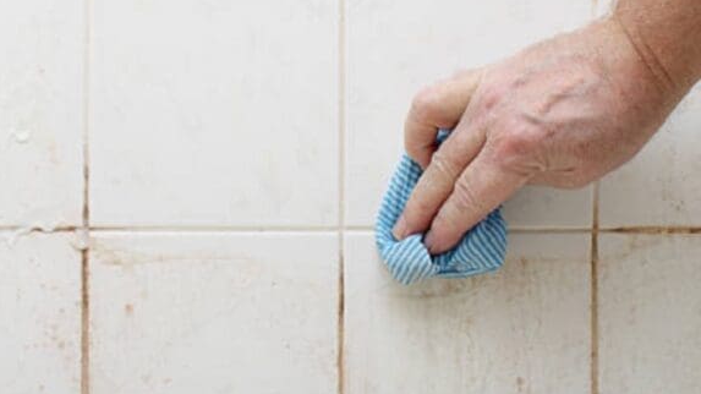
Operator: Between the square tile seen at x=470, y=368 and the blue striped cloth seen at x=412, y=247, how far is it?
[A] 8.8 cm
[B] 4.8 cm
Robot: A
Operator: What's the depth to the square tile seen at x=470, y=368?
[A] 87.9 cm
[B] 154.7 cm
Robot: A
